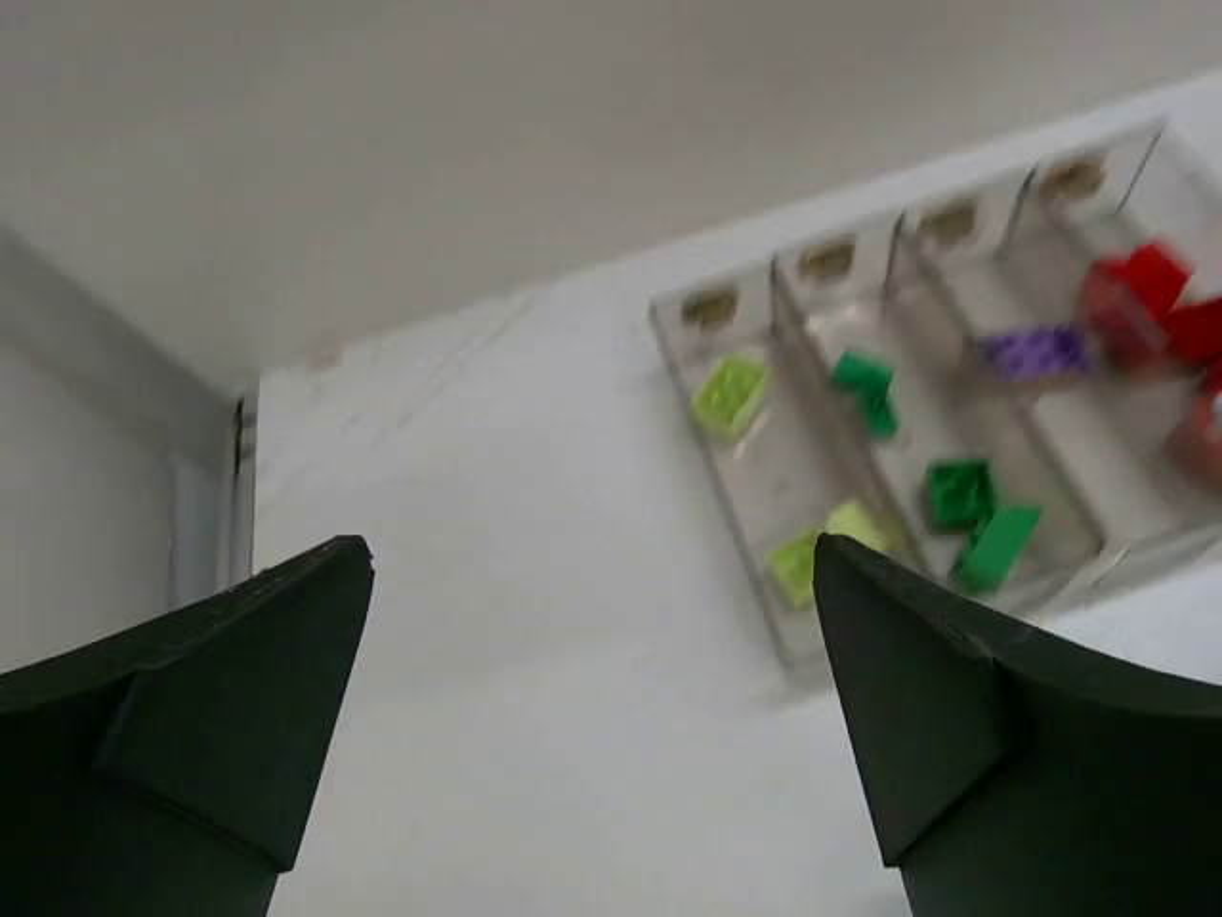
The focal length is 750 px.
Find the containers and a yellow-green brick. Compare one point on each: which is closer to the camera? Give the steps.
Containers: at (787, 610), depth ≈ 41.3 cm
Yellow-green brick: at (730, 394), depth ≈ 46.1 cm
Comparison: 41.3 < 46.1
Closer: containers
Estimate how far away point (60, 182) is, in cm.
40.7
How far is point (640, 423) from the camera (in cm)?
48.8
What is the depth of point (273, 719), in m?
0.109
